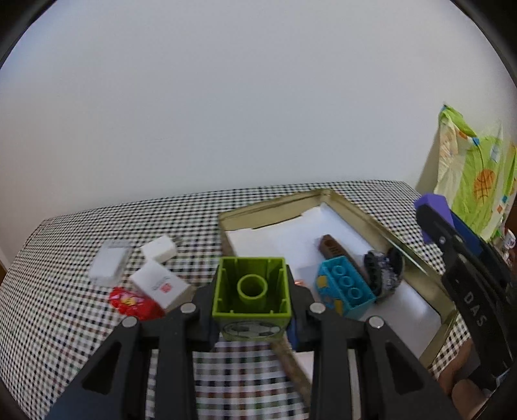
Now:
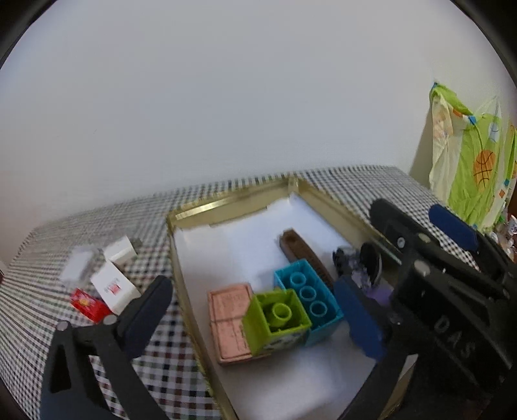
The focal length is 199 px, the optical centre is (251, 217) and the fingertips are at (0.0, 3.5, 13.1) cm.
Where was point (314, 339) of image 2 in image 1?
[353, 314]
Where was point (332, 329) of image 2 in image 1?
[366, 308]
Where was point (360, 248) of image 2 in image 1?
[386, 252]
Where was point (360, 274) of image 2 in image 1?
[388, 271]
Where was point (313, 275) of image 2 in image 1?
[351, 268]
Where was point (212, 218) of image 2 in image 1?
[254, 222]
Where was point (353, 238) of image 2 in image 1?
[378, 245]
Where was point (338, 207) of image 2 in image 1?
[366, 218]
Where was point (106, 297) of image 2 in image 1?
[156, 296]
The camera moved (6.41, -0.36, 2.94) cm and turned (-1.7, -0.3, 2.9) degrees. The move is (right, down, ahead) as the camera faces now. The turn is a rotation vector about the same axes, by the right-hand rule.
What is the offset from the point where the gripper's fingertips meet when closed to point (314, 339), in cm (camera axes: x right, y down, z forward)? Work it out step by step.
Same point in image 1: (353, 314)
Lens distortion: too large to triangulate
Estimated depth ≈ 13.2 cm
Right of the camera ≈ 5.0 cm
Down from the camera ≈ 9.7 cm
From the fingertips = (right, down, depth) - fingertips = (5.0, 9.7, 13.2) - (0.0, 3.5, 13.1) = (5.0, 6.2, 0.1) cm
Between the fingers? no
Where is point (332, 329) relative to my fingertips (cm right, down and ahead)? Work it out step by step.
Same point in image 1: (366, 308)
Lens distortion: too large to triangulate
Estimated depth ≈ 13.4 cm
Right of the camera ≈ 6.6 cm
Down from the camera ≈ 9.1 cm
From the fingertips = (right, down, depth) - fingertips = (6.6, 9.1, 13.4) - (0.0, 3.5, 13.1) = (6.6, 5.6, 0.3) cm
Between the fingers? no
